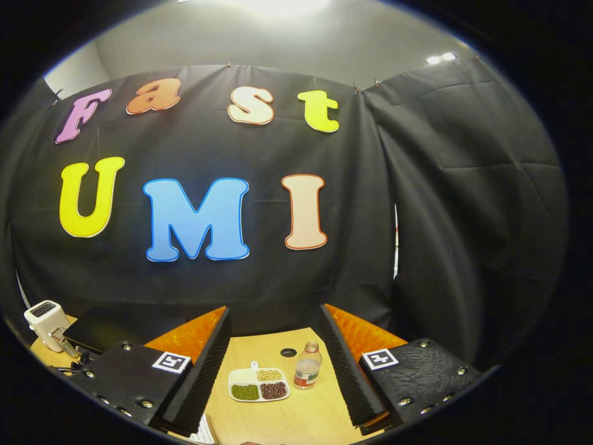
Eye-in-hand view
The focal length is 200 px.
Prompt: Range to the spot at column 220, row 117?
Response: 55.9 centimetres.

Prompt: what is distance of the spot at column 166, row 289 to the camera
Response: 48.9 centimetres.

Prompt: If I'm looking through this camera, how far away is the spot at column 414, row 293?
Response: 60.8 centimetres.

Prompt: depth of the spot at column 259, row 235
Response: 60.9 centimetres.

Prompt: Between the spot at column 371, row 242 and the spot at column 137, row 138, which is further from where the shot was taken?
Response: The spot at column 371, row 242.

